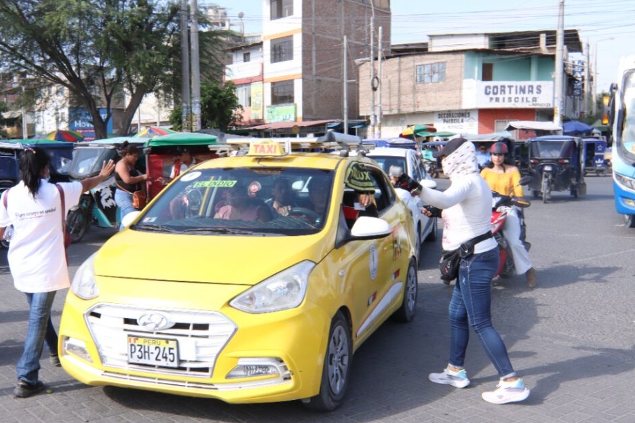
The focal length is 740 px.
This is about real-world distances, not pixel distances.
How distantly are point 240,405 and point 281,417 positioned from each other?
1.07ft

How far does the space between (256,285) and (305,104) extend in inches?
1680

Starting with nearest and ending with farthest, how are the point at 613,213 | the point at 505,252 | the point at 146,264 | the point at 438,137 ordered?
the point at 146,264 < the point at 505,252 < the point at 613,213 < the point at 438,137

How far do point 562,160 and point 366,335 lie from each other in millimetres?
17022

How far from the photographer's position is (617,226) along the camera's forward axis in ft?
50.3

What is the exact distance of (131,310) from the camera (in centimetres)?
432

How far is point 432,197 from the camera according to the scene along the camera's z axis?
4.91 metres

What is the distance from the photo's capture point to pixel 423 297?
28.0ft

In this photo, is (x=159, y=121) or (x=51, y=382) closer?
(x=51, y=382)

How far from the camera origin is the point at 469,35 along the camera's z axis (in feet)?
153

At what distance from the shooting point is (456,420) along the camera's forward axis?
188 inches

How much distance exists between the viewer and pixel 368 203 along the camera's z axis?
20.4ft

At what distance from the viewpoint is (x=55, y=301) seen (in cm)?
804

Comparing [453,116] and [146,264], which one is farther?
[453,116]

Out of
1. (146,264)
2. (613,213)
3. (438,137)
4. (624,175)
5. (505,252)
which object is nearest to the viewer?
(146,264)

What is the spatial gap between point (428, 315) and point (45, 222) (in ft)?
13.7

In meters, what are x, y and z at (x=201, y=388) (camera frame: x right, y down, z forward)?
(-0.68, 1.04, 4.29)

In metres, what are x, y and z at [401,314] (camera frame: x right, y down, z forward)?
(0.78, 0.97, 7.13)

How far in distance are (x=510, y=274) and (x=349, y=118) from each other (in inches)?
1588

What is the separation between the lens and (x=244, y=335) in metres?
4.25

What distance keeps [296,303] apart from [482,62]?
135ft

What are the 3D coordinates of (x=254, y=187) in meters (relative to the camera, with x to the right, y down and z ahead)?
(-0.49, -0.19, 5.74)
